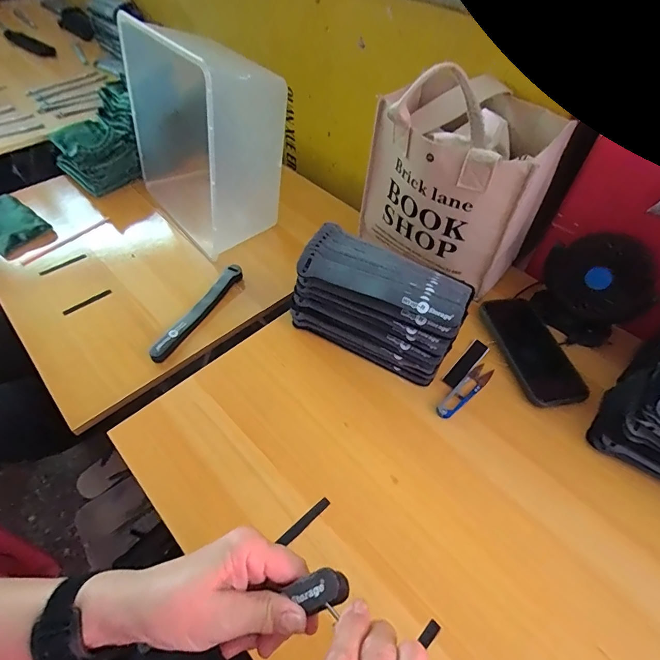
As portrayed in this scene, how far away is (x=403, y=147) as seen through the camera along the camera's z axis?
47.5 cm

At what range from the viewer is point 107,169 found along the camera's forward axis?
0.79m

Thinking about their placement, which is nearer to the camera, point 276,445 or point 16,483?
point 276,445

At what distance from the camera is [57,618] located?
258 mm

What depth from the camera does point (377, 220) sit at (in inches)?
23.76

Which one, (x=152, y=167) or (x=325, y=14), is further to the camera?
(x=152, y=167)

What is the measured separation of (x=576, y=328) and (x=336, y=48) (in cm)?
60.7

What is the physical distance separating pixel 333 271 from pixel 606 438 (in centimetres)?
35.4

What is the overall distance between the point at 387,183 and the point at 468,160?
14.1 cm

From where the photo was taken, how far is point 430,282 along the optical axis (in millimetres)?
455

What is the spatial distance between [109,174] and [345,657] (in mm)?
889

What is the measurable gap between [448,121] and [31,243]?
0.75 meters

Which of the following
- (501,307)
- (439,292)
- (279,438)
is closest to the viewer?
(439,292)

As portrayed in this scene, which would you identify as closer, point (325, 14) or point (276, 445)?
point (276, 445)

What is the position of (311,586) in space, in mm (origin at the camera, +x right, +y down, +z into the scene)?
(-12, 173, 264)

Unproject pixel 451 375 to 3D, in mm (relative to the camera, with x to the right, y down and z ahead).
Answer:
(155, 58, 498)

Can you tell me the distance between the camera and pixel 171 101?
0.73 metres

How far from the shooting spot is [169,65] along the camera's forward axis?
681mm

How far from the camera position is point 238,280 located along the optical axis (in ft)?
2.13

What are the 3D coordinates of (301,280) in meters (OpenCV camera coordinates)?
(-0.036, -0.062, 0.489)

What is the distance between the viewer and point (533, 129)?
50.2 centimetres

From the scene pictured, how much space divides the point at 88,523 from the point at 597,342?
946 millimetres

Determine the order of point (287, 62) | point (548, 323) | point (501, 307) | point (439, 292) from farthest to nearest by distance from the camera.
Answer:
point (287, 62) > point (501, 307) > point (548, 323) > point (439, 292)
